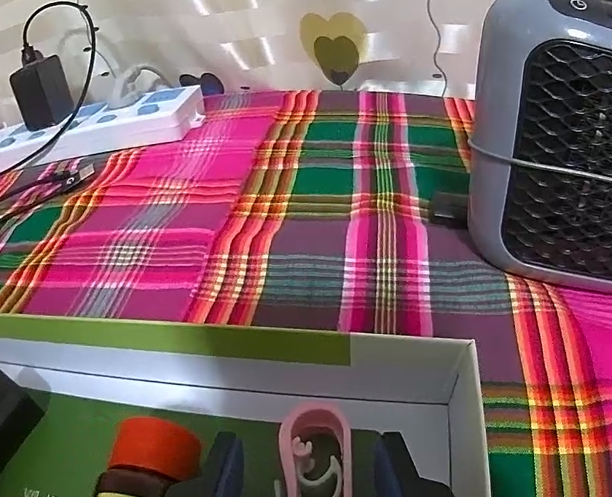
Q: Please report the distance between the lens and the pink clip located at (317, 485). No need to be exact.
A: 4 inches
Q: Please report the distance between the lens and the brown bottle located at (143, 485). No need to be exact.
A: 4 inches
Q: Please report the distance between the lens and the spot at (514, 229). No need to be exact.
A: 7 inches
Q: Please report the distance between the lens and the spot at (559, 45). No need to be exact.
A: 5 inches
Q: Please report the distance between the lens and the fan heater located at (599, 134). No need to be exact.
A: 5 inches
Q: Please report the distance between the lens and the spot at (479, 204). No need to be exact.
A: 7 inches
